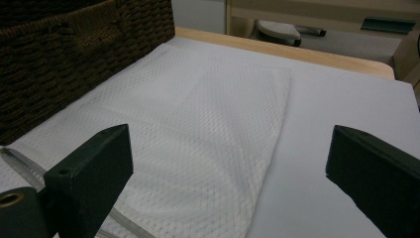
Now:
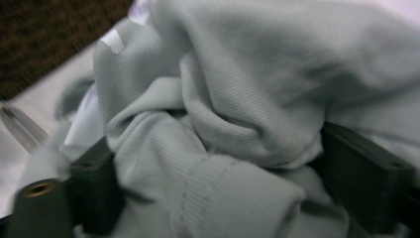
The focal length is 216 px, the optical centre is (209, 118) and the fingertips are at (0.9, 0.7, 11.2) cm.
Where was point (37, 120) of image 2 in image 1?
[29, 156]
